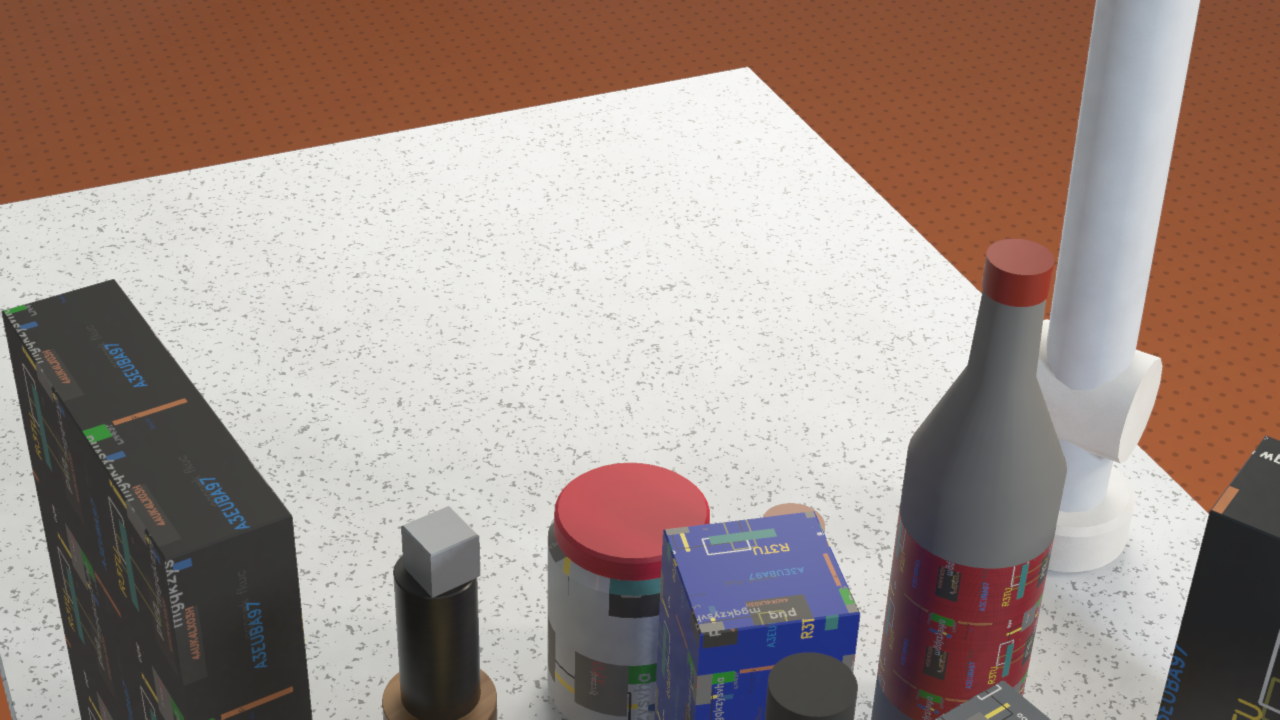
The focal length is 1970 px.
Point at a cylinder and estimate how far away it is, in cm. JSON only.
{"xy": [437, 648], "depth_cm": 94.1}
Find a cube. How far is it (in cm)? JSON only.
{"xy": [440, 551], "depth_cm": 90.9}
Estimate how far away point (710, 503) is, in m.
1.205
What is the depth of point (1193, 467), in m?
2.604
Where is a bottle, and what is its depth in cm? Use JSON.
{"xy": [976, 510], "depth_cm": 91.4}
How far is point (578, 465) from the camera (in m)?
1.231
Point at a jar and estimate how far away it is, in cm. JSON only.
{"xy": [611, 586], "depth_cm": 97.9}
